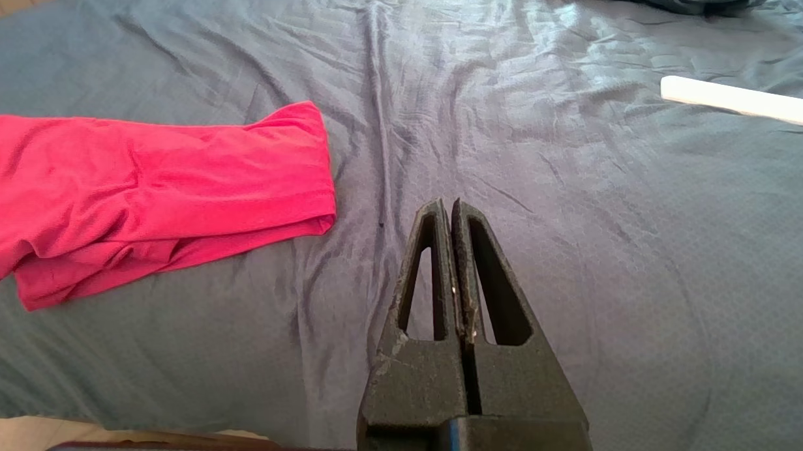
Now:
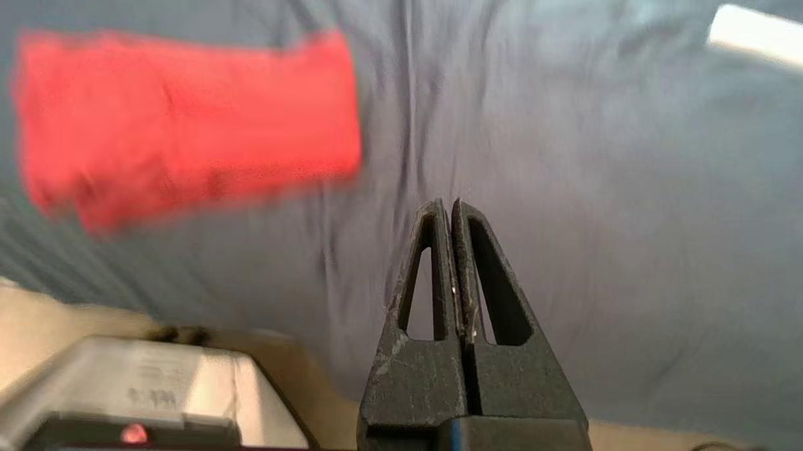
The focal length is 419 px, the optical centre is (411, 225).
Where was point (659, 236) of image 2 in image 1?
[655, 271]
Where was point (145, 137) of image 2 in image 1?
[106, 204]
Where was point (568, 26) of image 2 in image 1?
[529, 93]
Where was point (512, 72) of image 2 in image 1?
[482, 133]
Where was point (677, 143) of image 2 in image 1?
[652, 183]
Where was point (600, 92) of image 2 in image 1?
[569, 144]
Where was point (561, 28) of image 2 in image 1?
[523, 95]
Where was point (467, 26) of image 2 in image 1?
[435, 98]
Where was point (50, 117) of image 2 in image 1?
[4, 191]
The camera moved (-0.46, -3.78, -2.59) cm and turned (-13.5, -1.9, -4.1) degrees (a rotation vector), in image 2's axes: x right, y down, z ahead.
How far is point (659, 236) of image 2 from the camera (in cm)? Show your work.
Match in image 1: (655, 271)
Lens distortion: small
Corrected for the turn = (655, 271) rotated by (13.5, 1.9, 4.1) degrees = (673, 190)
Shift in y = 190 - 236 = -46 px
Pixels from centre = 190 - 225 = -35 px
Depth = (focal length * move down - pixels from centre * move ahead) / shift = (419 * (-3.78) - (-35) * (-2.59)) / (-46) = (-1583.82 - 90.65) / (-46) = -1674.47 / (-46) = 36.4 cm
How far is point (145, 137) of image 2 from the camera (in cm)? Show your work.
Match in image 1: (106, 204)
Lens distortion: small
Corrected for the turn = (106, 204) rotated by (13.5, 1.9, 4.1) degrees = (119, 81)
Shift in y = 81 - 137 = -56 px
Pixels from centre = 81 - 225 = -144 px
Depth = (focal length * move down - pixels from centre * move ahead) / shift = (419 * (-3.78) - (-144) * (-2.59)) / (-56) = (-1583.82 - 372.96) / (-56) = -1956.78 / (-56) = 34.9 cm
